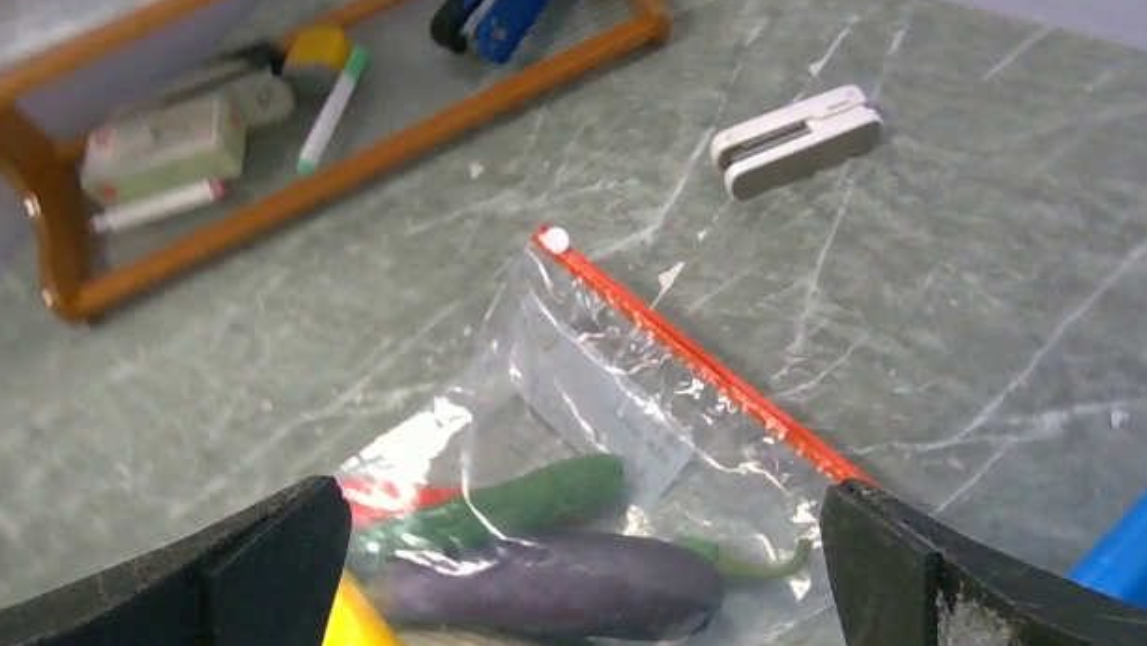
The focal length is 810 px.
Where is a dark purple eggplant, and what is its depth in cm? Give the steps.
Location: (579, 585)
Edges: (545, 635), (549, 536)
Span in pixels = sqrt((549 - 545)^2 + (635 - 536)^2) = 99 px
Real span: about 4.8 cm
Depth = focal length * real span / span in pixels = 810 * 4.8 / 99 = 39.3 cm
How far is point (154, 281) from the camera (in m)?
0.593
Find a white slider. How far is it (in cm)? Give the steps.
Location: (811, 135)
Edges: (720, 169), (875, 111)
Span in pixels = sqrt((875 - 720)^2 + (169 - 111)^2) = 165 px
Real span: about 10.3 cm
Depth = focal length * real span / span in pixels = 810 * 10.3 / 165 = 50.6 cm
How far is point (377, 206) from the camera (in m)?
0.594
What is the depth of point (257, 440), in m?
0.527
